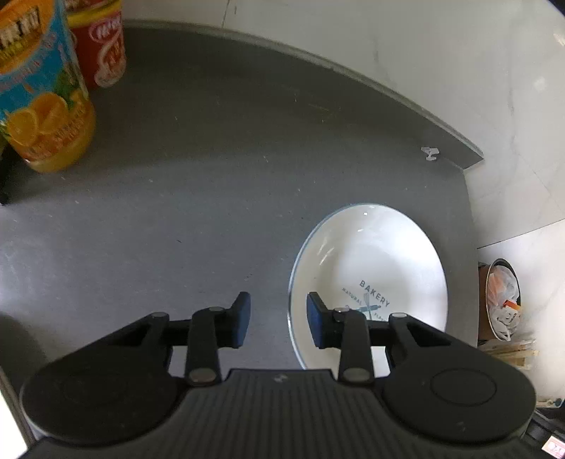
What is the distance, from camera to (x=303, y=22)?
0.199 m

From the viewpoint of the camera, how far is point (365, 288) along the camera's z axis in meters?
0.233

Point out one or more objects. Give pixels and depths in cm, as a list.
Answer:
- red can [102,46]: 15.5 cm
- grey counter [212,159]: 22.2 cm

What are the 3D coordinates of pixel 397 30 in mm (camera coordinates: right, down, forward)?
(119, -209, 186)

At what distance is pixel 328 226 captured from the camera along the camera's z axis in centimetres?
20.7

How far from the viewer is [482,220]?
0.572m

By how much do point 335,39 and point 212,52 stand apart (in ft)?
0.434

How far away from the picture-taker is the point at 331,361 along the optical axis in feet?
0.647

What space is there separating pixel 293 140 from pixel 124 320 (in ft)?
0.740

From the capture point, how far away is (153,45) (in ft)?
0.682

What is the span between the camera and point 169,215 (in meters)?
0.198

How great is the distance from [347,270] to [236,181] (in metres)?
0.126

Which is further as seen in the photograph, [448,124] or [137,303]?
[448,124]

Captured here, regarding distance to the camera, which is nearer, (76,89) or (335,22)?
(76,89)

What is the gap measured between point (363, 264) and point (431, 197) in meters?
0.163

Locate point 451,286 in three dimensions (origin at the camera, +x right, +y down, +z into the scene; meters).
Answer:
(0.220, 0.065, 0.283)

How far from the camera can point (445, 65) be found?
210 millimetres

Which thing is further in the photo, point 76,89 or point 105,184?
point 105,184
